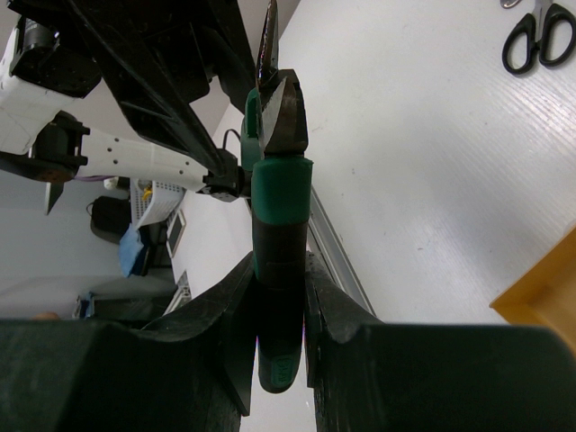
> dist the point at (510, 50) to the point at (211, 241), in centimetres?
roughly 75.8 centimetres
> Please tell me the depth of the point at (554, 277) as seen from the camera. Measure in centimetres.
roughly 32.0 centimetres
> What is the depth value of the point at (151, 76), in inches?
roughly 7.0 inches
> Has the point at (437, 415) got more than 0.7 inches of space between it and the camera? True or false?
true
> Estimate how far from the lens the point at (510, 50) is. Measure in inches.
roughly 14.6 inches
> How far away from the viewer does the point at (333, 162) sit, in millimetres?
roughly 578 millimetres
